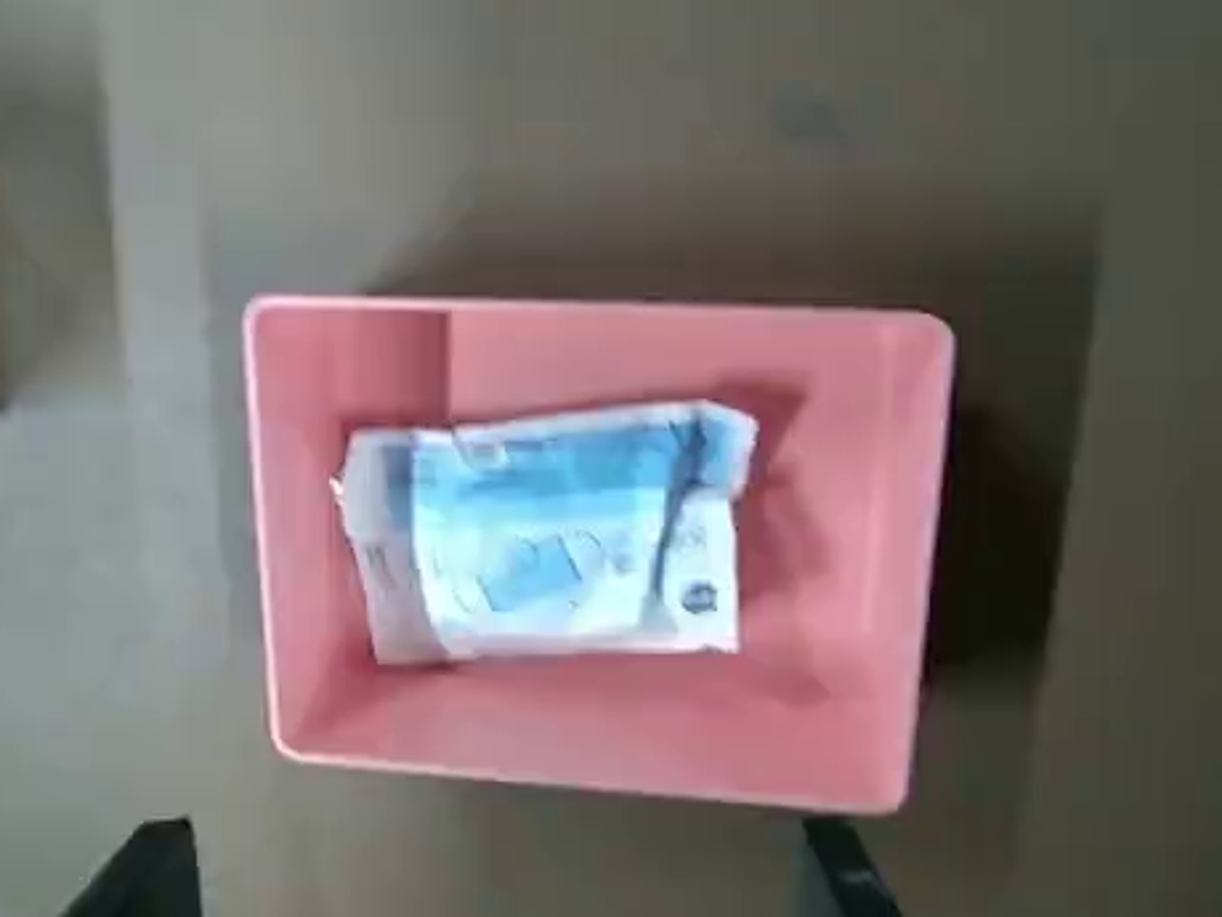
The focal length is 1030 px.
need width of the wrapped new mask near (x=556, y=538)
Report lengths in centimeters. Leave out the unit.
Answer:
14.1
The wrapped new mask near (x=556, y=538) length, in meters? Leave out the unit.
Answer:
0.221
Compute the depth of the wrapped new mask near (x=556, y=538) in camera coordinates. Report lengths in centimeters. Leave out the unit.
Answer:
56.5
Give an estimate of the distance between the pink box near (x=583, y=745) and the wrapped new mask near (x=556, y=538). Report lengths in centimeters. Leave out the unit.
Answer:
11.1
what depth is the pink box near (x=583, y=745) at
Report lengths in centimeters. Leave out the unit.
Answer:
54.5
